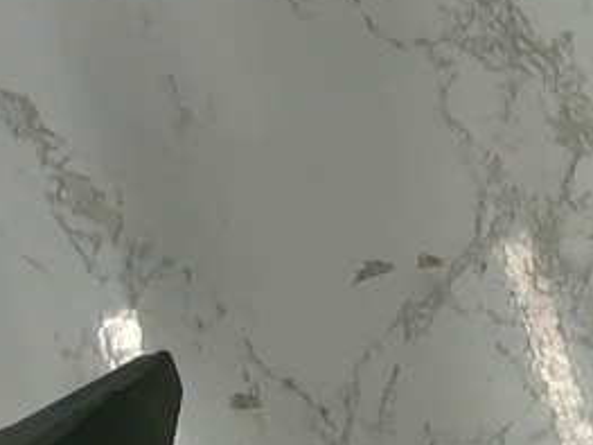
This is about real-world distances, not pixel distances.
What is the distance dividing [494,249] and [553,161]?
39 mm

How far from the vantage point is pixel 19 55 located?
0.30 m

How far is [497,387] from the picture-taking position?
0.31 m

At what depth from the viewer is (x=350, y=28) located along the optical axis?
1.006ft

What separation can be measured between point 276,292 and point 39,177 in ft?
0.28

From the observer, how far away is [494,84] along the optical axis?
31.0 centimetres

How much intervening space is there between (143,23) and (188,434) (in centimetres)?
13.7

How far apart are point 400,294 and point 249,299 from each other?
52mm

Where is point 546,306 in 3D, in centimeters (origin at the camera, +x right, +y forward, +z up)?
(9.1, 31.2, -3.0)

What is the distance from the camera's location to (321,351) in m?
0.31

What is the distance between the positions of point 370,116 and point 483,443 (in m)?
0.12

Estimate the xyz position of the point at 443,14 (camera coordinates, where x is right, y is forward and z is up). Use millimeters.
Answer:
(52, 309, 73)

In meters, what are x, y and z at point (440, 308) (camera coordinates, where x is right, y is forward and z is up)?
(0.051, 0.309, -0.030)

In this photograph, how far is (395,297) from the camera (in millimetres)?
308

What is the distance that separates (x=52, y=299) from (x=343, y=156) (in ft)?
0.35

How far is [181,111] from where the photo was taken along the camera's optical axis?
0.30m

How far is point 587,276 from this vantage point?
31.3 centimetres

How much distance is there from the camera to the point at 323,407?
30.7 centimetres
